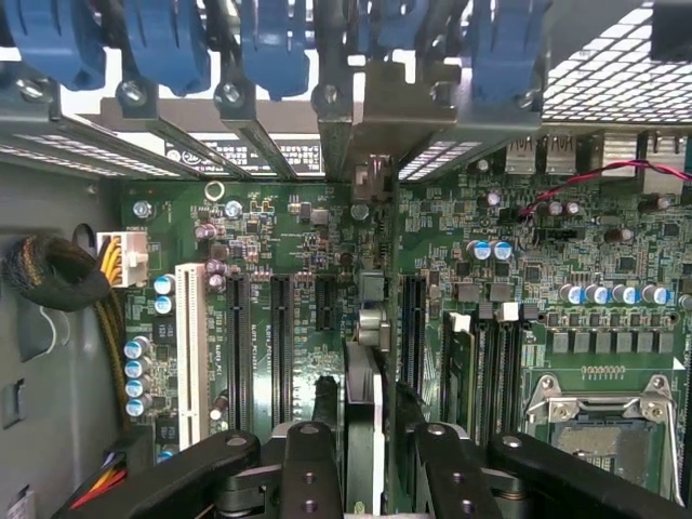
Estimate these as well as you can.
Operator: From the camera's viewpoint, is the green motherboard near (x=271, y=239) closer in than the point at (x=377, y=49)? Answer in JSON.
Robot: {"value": false}
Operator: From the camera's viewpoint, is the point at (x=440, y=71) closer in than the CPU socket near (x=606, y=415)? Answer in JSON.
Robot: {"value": true}
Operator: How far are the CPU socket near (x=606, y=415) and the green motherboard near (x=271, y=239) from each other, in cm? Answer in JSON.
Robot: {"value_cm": 18.5}
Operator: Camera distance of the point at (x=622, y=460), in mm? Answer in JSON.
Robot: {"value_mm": 210}
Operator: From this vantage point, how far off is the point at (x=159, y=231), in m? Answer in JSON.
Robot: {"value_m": 0.197}
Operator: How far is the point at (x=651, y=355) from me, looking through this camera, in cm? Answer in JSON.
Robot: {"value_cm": 20.8}
